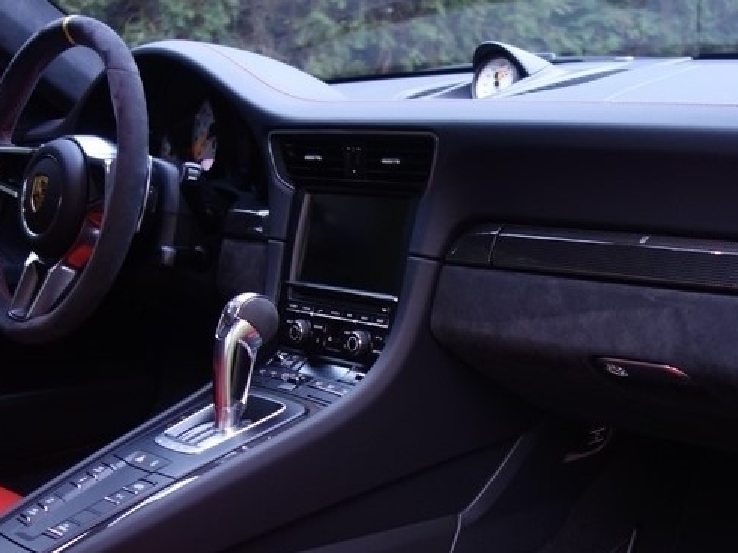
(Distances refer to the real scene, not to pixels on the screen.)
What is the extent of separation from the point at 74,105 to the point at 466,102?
786 millimetres

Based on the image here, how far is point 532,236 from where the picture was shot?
1910 mm

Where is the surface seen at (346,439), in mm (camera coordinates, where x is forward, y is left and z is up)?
(1917, 34, -248)

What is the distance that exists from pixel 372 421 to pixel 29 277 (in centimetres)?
64

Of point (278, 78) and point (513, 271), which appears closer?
point (513, 271)

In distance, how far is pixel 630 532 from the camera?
233 cm

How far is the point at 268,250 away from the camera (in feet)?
7.40

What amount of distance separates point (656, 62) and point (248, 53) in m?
0.76

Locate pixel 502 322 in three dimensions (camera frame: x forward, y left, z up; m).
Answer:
(1.93, -0.20, -0.07)

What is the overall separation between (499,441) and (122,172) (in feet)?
2.51

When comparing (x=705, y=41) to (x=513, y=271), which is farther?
(x=705, y=41)

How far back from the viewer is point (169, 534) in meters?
1.73

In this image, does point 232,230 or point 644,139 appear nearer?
point 644,139

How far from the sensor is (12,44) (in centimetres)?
258

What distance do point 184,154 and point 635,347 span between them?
1094 mm

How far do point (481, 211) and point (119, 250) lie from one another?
0.56m

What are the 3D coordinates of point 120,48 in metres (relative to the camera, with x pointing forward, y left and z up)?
(2.04, 0.39, 0.35)

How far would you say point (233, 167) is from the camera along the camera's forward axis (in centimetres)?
241

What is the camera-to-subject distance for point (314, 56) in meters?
2.76

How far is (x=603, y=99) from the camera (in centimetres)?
197

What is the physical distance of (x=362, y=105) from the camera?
2131 millimetres
